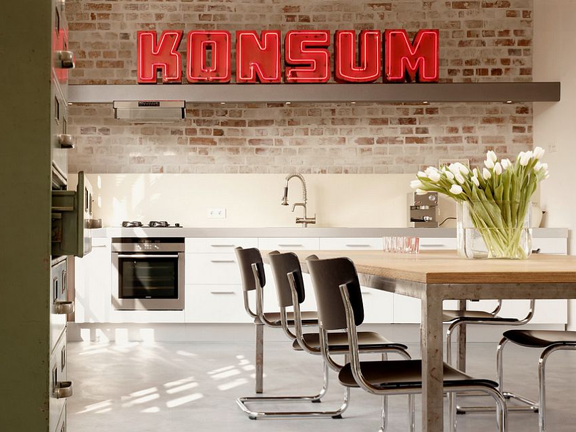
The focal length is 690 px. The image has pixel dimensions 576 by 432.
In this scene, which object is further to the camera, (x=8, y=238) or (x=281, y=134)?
(x=281, y=134)

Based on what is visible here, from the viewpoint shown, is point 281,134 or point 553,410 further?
point 281,134

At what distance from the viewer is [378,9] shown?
6.65 metres

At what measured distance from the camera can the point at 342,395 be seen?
381 cm

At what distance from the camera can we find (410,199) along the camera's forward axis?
6319mm

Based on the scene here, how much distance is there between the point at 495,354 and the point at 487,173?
291 centimetres

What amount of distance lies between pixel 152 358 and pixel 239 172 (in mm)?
2175

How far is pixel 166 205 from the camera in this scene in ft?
21.1

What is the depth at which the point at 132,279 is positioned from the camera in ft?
18.6

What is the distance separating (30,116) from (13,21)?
0.75 ft

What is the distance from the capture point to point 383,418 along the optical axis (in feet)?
10.1

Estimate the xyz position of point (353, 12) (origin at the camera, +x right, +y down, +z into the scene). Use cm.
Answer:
(63, -196, 666)

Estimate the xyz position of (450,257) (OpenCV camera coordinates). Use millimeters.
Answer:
(654, 169, 2781)

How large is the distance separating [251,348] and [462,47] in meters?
3.52

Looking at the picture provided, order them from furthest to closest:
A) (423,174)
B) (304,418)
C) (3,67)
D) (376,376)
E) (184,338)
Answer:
(184,338)
(304,418)
(423,174)
(376,376)
(3,67)

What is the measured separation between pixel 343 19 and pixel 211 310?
10.1 ft

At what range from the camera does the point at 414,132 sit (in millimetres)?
6577

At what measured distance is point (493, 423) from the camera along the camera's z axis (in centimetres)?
328

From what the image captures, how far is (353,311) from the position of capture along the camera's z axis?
2.06 m

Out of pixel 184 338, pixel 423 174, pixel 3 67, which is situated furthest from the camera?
pixel 184 338

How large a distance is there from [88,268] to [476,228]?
382 centimetres

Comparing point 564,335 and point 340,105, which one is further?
point 340,105

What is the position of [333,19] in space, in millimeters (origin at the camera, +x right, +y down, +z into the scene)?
(439, -1887, 6656)
